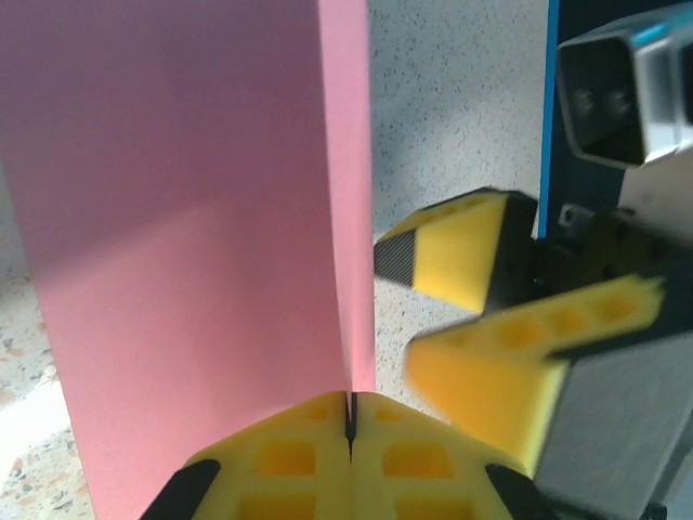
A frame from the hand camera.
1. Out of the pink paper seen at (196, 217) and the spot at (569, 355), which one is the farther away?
the pink paper seen at (196, 217)
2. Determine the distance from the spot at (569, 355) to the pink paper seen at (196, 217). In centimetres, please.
about 9.8 cm
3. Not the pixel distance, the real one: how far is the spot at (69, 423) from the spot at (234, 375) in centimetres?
about 4.6 cm
